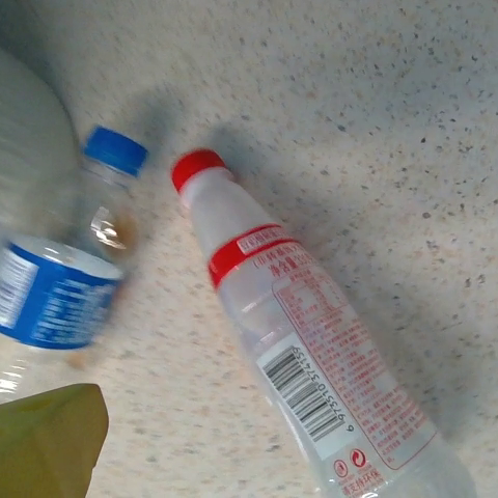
What is the projected distance from the fingertips to the blue-capped bottle at x=65, y=270 along the approach direction? Report lengths in centimeters. Leave out the unit.

10.4

I need to line up with the blue-capped bottle at x=65, y=270. How far sideways? Report lengths in centimeters. Leave out the unit. Count right as positive.

-11.6

